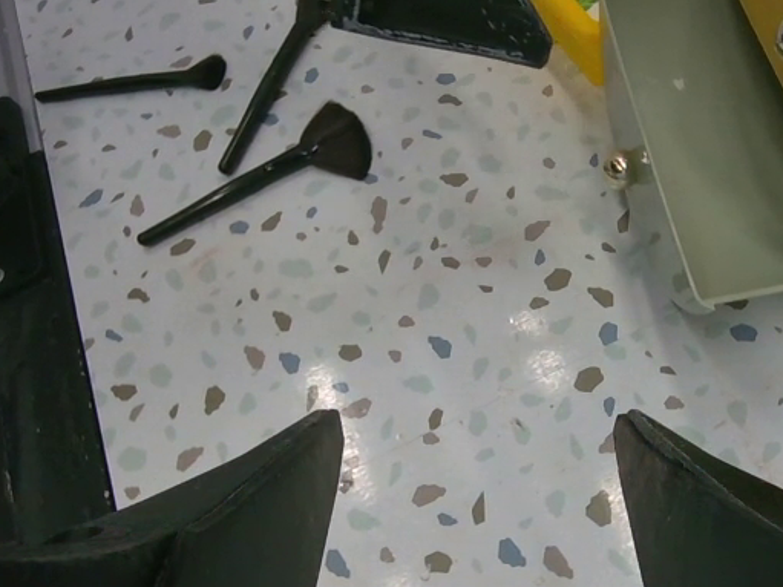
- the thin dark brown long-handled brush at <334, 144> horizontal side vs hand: left
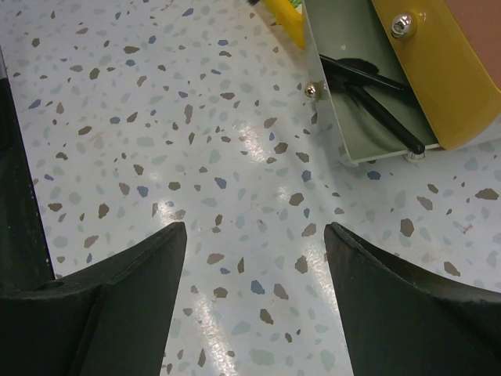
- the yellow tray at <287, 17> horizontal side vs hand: right
